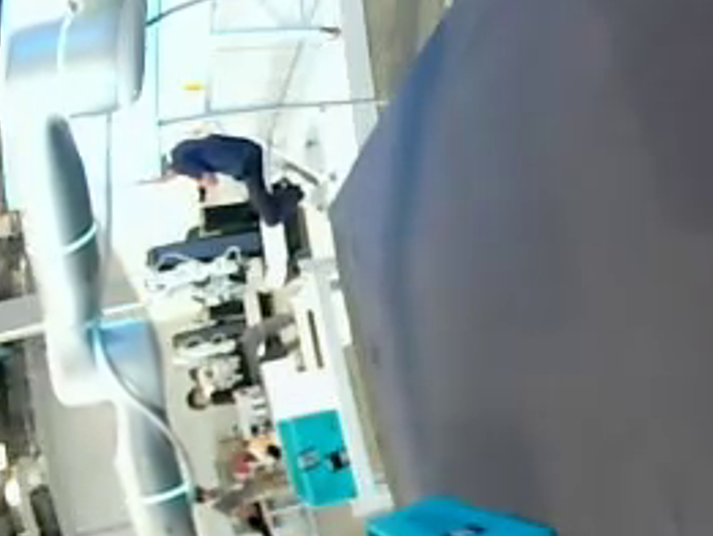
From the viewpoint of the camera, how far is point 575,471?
52.7 centimetres

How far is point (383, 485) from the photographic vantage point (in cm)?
172.3

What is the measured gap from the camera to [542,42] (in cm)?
51.0

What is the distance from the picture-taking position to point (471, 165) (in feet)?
2.20

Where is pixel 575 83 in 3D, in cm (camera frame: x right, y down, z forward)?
(18.3, -16.9, 47.1)

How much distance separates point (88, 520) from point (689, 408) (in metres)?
7.99

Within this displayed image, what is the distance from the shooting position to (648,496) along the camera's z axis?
1.382 feet

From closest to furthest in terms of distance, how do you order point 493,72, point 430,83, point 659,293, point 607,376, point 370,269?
1. point 659,293
2. point 607,376
3. point 493,72
4. point 430,83
5. point 370,269

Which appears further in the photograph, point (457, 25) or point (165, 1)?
point (165, 1)

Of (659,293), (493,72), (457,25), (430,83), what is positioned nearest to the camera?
(659,293)

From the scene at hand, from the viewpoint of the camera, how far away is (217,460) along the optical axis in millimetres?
7098

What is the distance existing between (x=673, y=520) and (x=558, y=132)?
36.4 centimetres

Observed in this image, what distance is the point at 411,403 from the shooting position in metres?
0.96

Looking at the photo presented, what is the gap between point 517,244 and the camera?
1.932 feet

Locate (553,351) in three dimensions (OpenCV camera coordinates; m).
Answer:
(0.194, 0.082, 0.544)

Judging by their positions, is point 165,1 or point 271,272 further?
point 271,272

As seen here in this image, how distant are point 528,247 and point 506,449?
260 mm

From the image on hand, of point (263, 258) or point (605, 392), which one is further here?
point (263, 258)

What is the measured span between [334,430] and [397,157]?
3.586ft

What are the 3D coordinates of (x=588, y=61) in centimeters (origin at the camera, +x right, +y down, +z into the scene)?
(18.7, -18.4, 44.9)

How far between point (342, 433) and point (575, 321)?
1.36m

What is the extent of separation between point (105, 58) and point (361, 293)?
2.397 ft

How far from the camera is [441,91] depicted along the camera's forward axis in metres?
0.73
